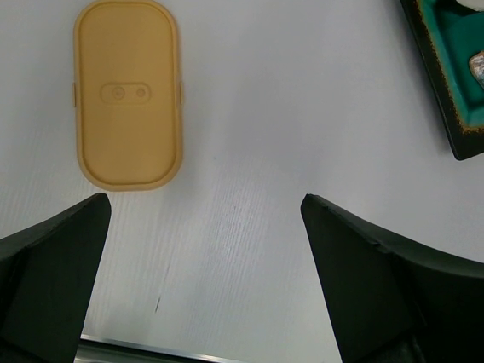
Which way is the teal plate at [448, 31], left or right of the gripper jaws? right
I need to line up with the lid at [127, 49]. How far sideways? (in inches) left: 3.2
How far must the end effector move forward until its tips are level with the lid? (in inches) 8.2
